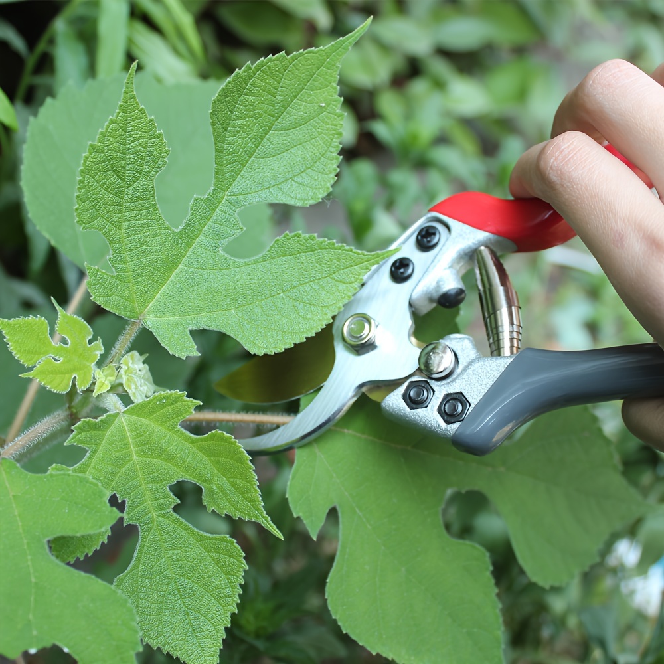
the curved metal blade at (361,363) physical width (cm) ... 2
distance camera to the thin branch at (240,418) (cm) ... 26
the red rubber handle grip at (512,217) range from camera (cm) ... 26
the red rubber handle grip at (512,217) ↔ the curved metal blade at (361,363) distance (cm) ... 6
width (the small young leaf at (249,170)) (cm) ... 9
